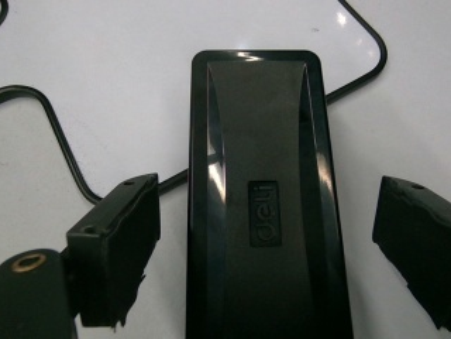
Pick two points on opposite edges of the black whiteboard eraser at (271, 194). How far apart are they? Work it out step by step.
Real size ≈ 4.7 cm
Endpoints: (189, 194), (336, 194)
Size in pixels = 336 − 189 = 147 px
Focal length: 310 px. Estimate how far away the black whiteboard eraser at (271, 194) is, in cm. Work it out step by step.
Distance from the camera = focal length × real size ÷ size in pixels = 310 × 4.7 ÷ 147 = 9.9 cm
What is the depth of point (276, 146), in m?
0.10
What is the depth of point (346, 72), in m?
0.15
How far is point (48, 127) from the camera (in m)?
0.14
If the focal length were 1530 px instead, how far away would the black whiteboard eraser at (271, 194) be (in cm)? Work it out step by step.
Distance from the camera = focal length × real size ÷ size in pixels = 1530 × 4.7 ÷ 147 = 48.9 cm
